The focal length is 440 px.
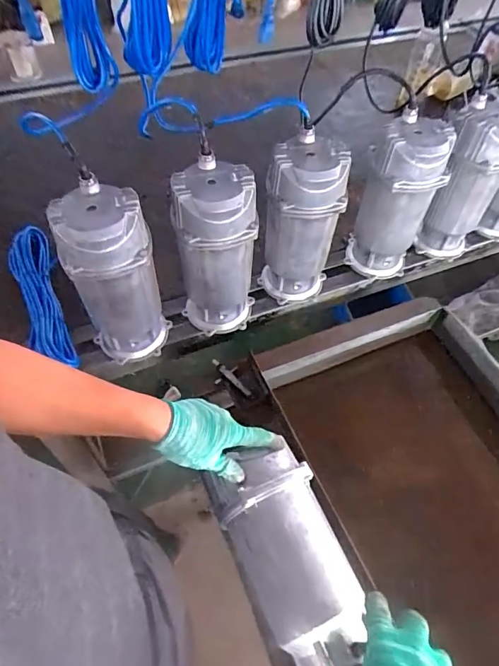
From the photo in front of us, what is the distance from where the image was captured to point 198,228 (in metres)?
0.638

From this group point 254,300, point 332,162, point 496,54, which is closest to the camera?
point 332,162

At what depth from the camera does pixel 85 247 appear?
0.594m

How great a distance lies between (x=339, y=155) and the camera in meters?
0.691

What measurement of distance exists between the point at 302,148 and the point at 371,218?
221 mm

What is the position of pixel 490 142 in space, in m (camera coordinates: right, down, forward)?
(0.428, -0.338, 0.782)

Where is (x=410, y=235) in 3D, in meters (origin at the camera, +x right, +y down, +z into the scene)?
(0.323, -0.197, 0.885)

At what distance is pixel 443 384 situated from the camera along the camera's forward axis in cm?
91.9

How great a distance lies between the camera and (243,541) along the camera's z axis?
1.835 ft

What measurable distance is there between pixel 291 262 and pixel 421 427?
43.5 cm

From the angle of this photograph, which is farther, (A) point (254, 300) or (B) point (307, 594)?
(A) point (254, 300)

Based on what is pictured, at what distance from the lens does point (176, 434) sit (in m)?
0.523

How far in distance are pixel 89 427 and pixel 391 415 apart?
2.114 feet

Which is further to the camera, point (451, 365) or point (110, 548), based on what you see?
point (451, 365)

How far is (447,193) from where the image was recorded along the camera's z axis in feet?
2.929

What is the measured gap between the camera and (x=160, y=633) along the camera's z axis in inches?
16.32

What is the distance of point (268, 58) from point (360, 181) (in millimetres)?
778

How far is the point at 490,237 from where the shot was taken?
1.037 metres

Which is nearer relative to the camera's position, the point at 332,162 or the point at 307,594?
the point at 307,594

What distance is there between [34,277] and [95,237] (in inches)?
13.94

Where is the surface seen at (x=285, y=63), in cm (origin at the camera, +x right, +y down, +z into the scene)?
(12.8, -95.0, 155.2)

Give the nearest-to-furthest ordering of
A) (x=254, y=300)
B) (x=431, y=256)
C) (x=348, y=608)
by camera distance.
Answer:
(x=348, y=608) → (x=254, y=300) → (x=431, y=256)

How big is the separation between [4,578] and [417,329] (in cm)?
87.0
